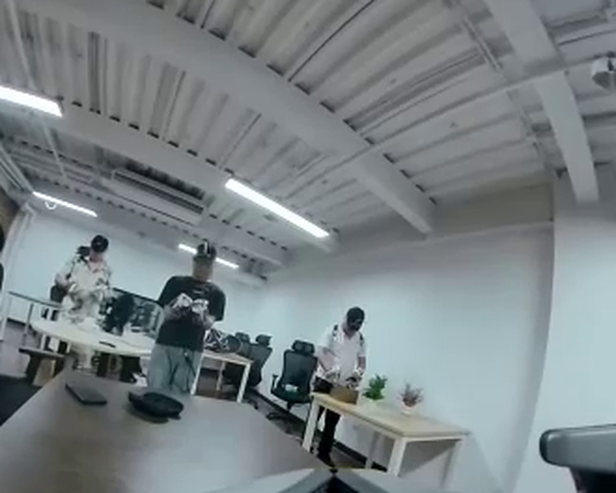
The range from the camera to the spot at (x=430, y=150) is 246.9 centimetres.
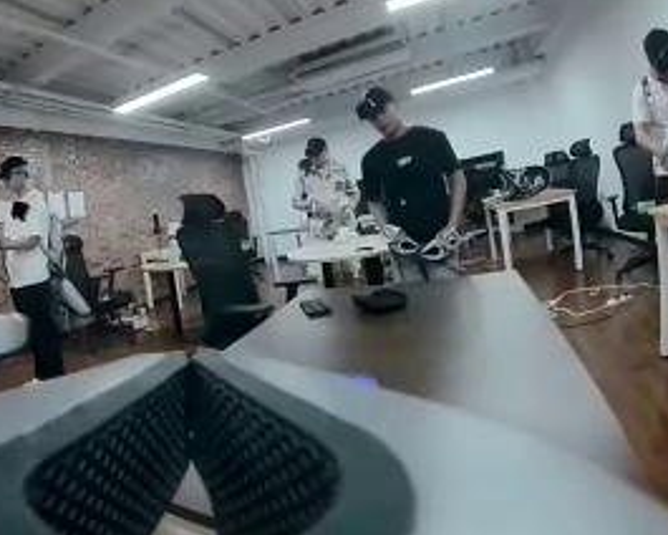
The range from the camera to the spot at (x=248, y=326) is 172.2 centimetres.
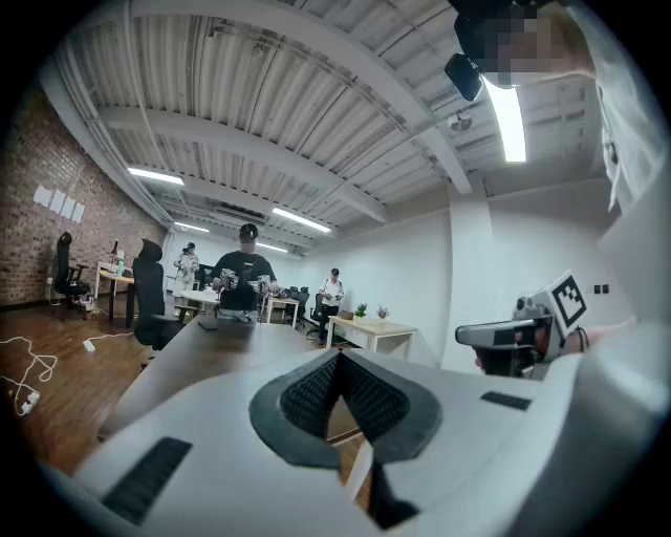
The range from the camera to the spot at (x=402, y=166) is 199.8 centimetres.
